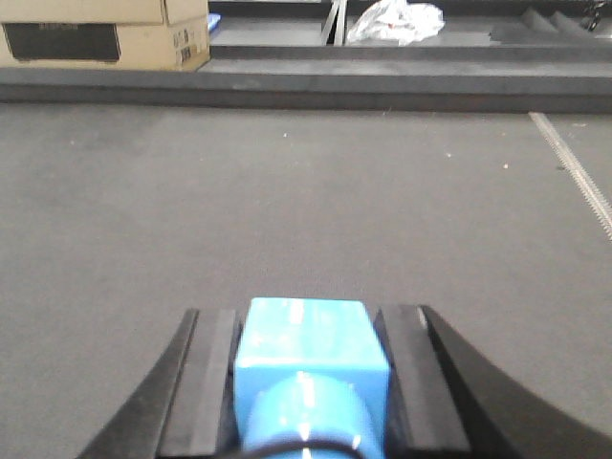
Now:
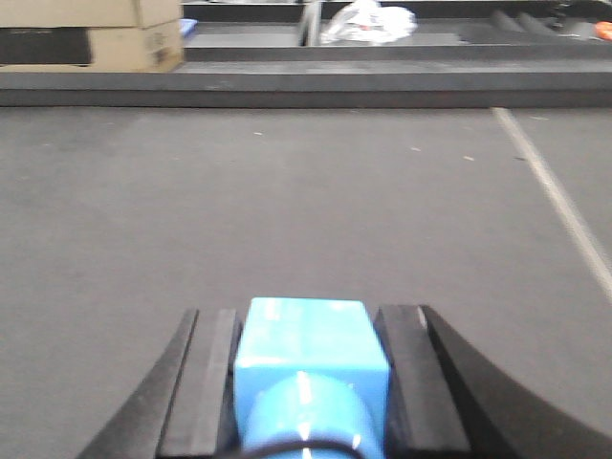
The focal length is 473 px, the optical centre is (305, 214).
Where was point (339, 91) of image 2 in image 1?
[369, 92]
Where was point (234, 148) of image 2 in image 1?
[261, 150]
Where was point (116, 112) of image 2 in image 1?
[142, 110]
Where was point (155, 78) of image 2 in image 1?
[182, 77]
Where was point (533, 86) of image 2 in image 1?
[572, 91]
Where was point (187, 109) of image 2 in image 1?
[213, 108]
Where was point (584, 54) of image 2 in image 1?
out of view
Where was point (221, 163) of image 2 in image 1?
[247, 165]
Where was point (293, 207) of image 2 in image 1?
[321, 214]
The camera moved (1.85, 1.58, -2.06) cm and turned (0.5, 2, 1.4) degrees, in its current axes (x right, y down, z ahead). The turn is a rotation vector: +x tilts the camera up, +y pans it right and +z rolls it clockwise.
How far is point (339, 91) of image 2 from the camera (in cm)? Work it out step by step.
Match in image 1: (369, 92)
Lens distortion: small
With the camera's turn undone = (369, 92) rotated by (-0.5, -2, -1.4) degrees = (349, 96)
Disparity in x = 349 - 339 = 10 px
Pixels from centre = 349 - 305 = 44 px
Depth = (focal length * move right - pixels from centre * move ahead) / disparity = (473 * 1.85 - 44 * (-2.06)) / 10 = (875.05 - (-90.64)) / 10 = 965.69 / 10 = 96.6 cm
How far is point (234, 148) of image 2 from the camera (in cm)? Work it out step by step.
Match in image 1: (261, 150)
Lens distortion: small
With the camera's turn undone = (261, 150) rotated by (-0.5, -2, -1.4) degrees = (243, 155)
Disparity in x = 243 - 234 = 9 px, too small to triangulate
Estimated depth: about 88.0 cm
